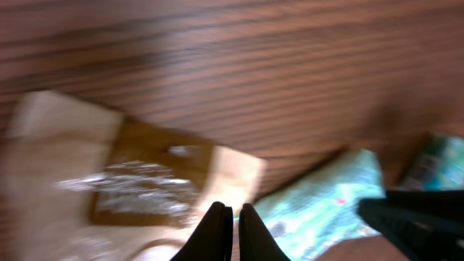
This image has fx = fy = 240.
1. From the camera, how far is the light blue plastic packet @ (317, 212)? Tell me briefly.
Roughly 0.183 m from the viewpoint.
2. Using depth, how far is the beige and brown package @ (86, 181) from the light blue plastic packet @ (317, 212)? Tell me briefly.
approx 0.163 m
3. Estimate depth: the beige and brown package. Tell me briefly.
0.142 m.
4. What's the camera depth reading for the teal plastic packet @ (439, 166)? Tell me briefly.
Estimated at 0.231 m.
